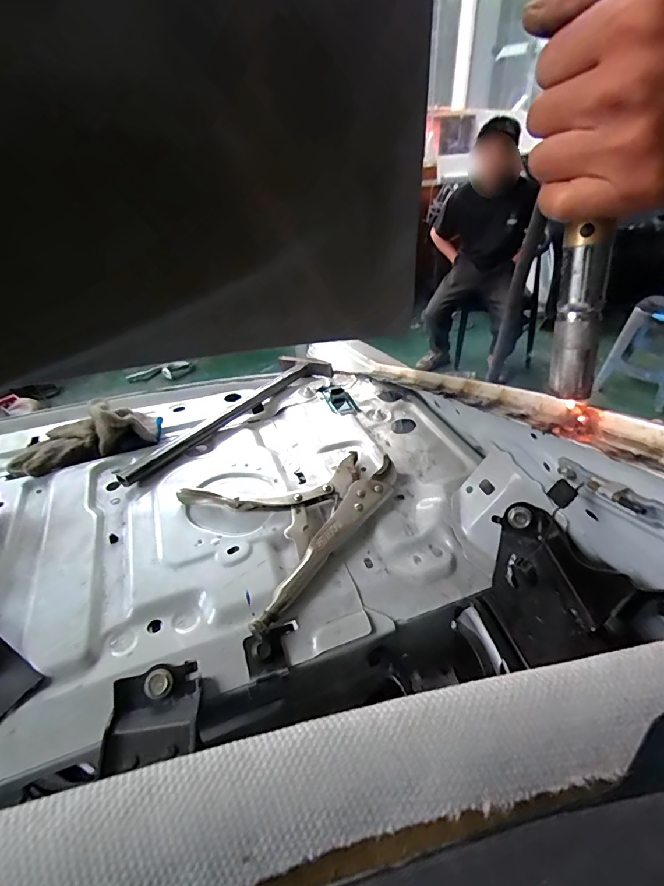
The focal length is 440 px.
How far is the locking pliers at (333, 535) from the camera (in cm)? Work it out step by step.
Opposite edges: (386, 455), (255, 637)
Actual span across the view: about 22.0 cm
Span in the image = sqrt((386 - 255)^2 + (637 - 455)^2) = 224 px
Depth = focal length * actual span / span in the image = 440 * 22.0 / 224 = 43.2 cm
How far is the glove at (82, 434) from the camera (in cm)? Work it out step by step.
Opposite edges: (5, 468), (160, 423)
Actual span across the view: about 19.2 cm
Span in the image = sqrt((160 - 5)^2 + (468 - 423)^2) = 161 px
Depth = focal length * actual span / span in the image = 440 * 19.2 / 161 = 52.5 cm
